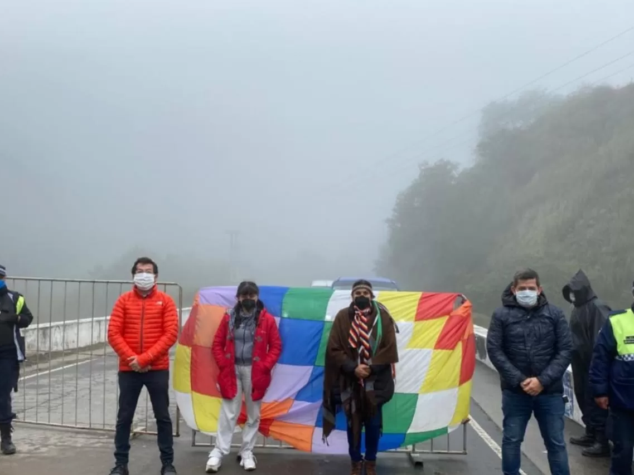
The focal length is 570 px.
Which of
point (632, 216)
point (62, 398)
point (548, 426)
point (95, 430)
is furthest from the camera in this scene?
point (632, 216)

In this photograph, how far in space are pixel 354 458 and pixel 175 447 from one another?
2.25 meters

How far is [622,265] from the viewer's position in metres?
29.4

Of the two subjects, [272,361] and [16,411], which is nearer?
[272,361]

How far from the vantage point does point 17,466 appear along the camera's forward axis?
5.59 m

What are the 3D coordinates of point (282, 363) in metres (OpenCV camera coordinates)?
(-0.36, 1.32, 5.97)

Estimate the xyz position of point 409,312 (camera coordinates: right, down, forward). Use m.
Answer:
(0.97, 0.79, 6.02)

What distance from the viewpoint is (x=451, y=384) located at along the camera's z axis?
5890mm

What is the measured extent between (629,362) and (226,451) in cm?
376

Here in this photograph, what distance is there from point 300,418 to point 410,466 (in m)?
1.23

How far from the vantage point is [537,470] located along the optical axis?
5.89 m

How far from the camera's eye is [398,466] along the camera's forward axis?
5932 mm

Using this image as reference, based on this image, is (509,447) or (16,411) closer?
(509,447)

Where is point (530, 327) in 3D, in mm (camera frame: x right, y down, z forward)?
(1788, 760, 4841)

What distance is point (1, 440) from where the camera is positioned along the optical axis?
605cm

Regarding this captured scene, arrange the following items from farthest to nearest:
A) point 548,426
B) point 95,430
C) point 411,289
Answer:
point 411,289
point 95,430
point 548,426

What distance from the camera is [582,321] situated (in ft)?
21.1

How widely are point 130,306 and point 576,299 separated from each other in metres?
4.85

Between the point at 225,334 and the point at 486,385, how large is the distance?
6523mm

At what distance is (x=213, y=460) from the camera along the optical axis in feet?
18.3

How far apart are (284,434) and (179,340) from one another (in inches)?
59.6

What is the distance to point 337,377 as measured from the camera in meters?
5.16
